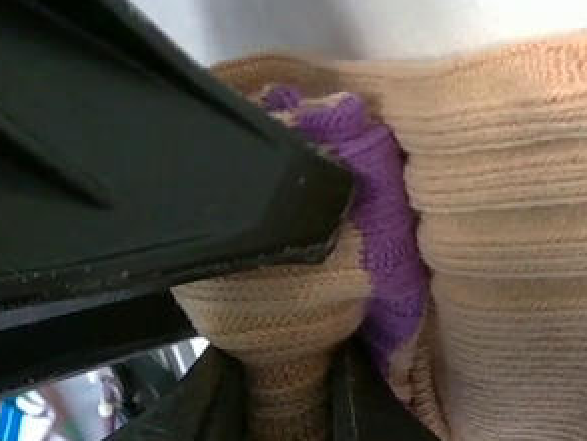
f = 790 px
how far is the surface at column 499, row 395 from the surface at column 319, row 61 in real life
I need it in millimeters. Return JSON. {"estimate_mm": 64}
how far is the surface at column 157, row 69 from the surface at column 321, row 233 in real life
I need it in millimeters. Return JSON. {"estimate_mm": 32}
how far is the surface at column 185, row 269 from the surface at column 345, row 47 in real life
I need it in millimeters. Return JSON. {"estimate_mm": 55}
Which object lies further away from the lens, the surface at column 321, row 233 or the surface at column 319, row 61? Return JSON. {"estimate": "surface at column 319, row 61"}
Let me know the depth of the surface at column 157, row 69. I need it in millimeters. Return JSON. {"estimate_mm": 106}
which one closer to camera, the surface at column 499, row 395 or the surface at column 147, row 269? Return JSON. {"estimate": "surface at column 147, row 269"}
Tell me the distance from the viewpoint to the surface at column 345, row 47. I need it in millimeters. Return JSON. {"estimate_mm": 136}
